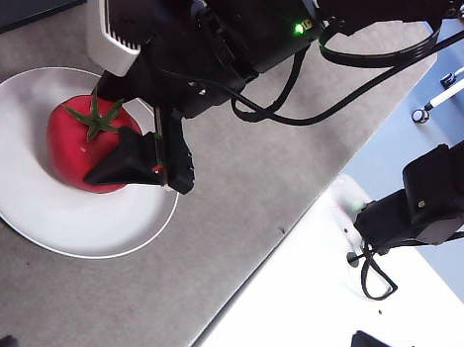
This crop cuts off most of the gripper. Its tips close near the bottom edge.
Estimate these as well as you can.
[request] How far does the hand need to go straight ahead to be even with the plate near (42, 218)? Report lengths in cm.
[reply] That'd be 25.7 centimetres.
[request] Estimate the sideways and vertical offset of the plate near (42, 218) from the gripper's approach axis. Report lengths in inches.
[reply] You'd move 4.9 inches left and 1.9 inches down.
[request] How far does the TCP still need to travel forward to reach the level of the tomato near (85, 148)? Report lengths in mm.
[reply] Looks like 262 millimetres.
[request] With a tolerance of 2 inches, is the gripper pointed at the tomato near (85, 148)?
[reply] No.
